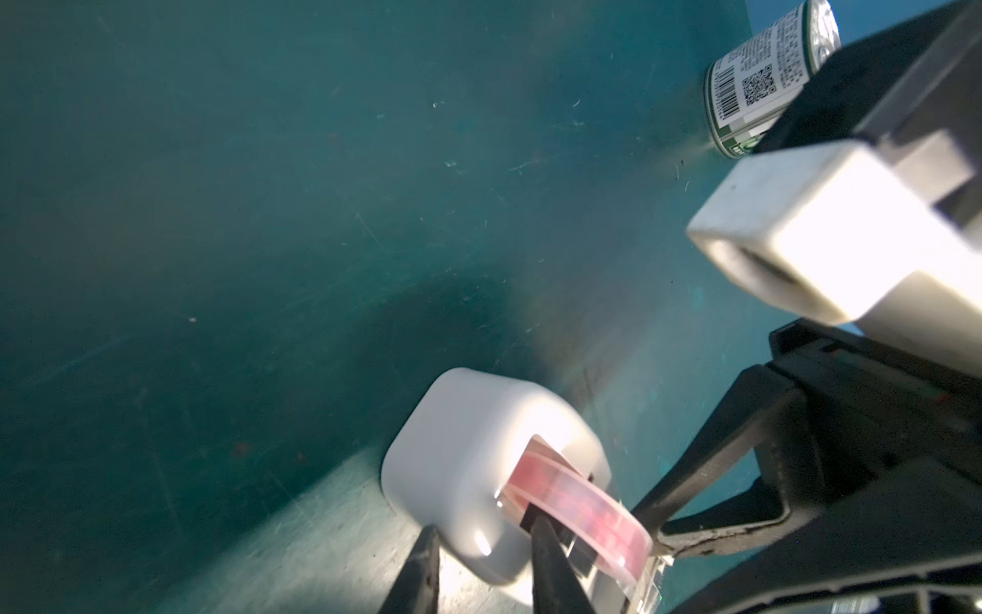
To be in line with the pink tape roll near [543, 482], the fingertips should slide 0.6 inches to the right.
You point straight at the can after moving 7.1 inches to the right and 4.6 inches up.
